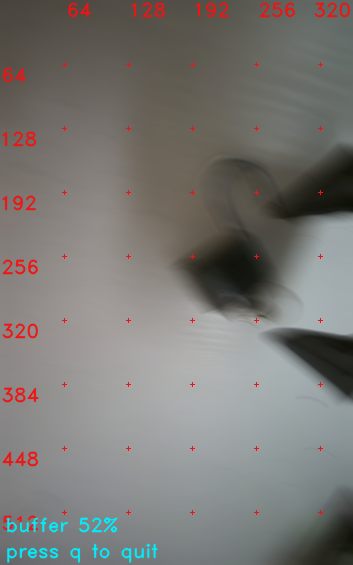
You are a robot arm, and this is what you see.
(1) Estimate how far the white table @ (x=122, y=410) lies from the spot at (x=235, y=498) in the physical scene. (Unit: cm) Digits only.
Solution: 14.0
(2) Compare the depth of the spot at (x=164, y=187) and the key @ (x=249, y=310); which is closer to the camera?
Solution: spot at (x=164, y=187)
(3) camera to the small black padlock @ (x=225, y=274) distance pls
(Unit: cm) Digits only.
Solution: 8.6
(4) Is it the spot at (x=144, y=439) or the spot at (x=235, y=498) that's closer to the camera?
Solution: spot at (x=144, y=439)
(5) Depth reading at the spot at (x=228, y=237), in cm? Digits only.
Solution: 9.6
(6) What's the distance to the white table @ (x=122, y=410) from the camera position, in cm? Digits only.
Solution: 11.5
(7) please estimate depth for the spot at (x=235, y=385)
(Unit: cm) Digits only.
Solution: 12.5
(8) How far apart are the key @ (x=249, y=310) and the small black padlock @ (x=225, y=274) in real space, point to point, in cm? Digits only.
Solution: 3.6
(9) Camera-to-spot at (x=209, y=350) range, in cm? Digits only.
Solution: 11.4
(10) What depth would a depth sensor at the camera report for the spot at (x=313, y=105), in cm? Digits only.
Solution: 8.5
